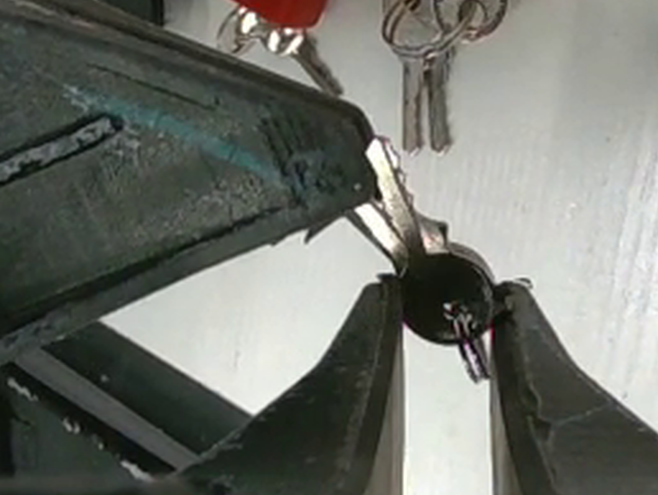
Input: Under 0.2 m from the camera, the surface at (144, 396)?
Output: no
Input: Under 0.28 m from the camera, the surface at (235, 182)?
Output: yes
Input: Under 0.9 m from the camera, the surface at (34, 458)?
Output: yes
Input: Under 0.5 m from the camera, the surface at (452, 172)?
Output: yes
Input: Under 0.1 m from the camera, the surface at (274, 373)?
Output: no
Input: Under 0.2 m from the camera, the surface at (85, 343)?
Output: no
